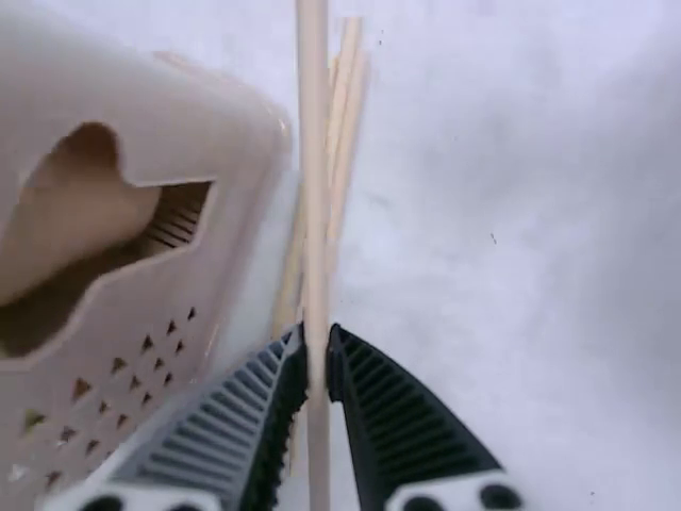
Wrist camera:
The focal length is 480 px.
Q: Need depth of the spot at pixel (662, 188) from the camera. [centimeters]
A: 18.0 cm from the camera.
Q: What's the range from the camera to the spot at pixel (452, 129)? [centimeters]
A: Roughly 18.7 cm.
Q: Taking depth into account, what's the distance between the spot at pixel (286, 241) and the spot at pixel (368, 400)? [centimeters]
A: Roughly 11.3 cm in a straight line.
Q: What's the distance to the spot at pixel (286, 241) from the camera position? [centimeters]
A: About 20.8 cm.
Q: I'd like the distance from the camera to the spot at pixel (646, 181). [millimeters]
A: About 180 mm.
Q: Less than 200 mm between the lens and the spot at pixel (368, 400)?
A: yes
